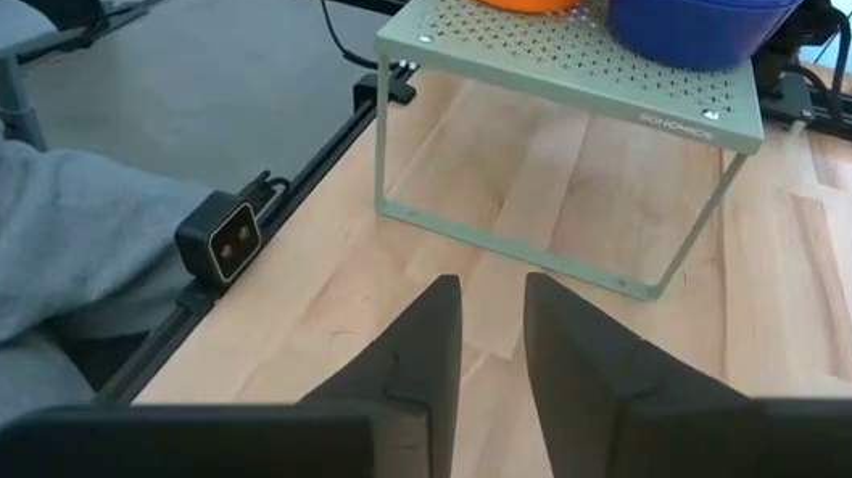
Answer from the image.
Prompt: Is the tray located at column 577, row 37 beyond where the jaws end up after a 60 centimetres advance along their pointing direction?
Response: no

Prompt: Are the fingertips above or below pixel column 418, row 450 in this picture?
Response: above

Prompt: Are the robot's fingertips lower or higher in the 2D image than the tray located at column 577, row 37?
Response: lower

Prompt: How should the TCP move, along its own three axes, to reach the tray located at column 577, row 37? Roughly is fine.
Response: 8 centimetres to the right, then 4 centimetres up, then 27 centimetres forward

